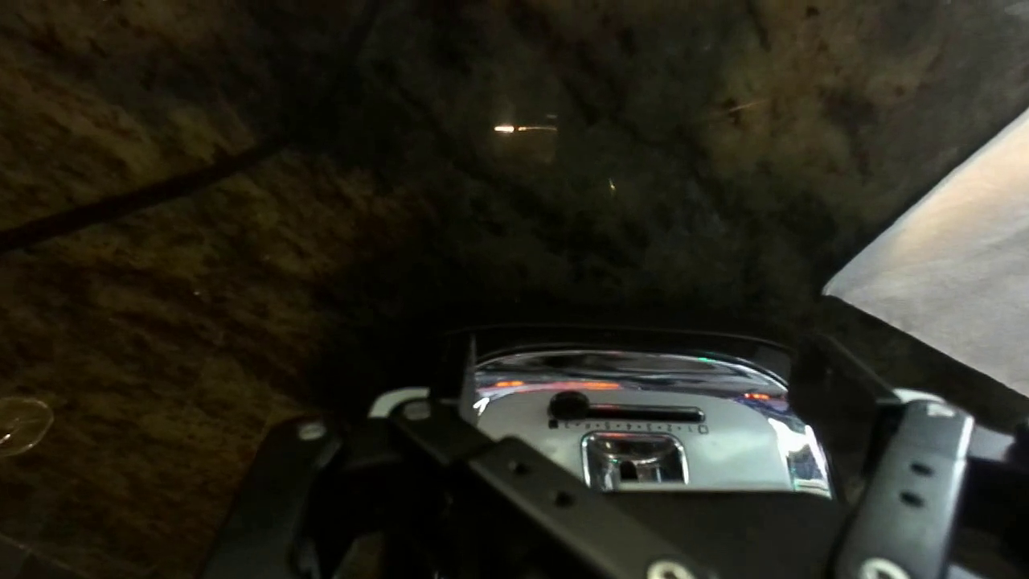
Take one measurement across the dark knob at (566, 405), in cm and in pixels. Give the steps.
Actual size: about 1.4 cm
Edge pixels: (549, 405), (590, 405)
Size in pixels = 590 - 549 = 41 px
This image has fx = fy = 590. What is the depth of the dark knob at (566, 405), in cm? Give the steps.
Depth = focal length * actual size / size in pixels = 590 * 1.4 / 41 = 20.1 cm
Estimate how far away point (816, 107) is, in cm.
18.7
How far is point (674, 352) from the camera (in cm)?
21.6
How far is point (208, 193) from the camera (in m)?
0.21
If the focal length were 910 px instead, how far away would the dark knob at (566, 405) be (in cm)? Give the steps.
Depth = focal length * actual size / size in pixels = 910 * 1.4 / 41 = 31.1 cm
